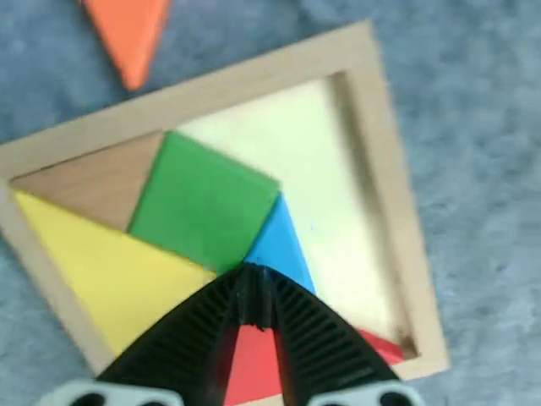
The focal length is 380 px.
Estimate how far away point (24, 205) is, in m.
0.109
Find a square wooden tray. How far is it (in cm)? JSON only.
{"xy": [212, 80], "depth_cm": 9.8}
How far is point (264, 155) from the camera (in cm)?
11.1
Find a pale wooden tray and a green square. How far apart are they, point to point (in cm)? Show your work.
Pale wooden tray: pixel (385, 144), depth ~ 10.6 cm
Green square: pixel (204, 204), depth ~ 10.9 cm
Difference across the image ~ 5.4 cm
Depth difference = 10.9 - 10.6 = 0.3 cm
Straight-line distance = sqrt(difference across the image**2 + depth difference**2) = sqrt(5.4**2 + 0.3**2) = 5.4 cm
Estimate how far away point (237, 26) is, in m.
0.101
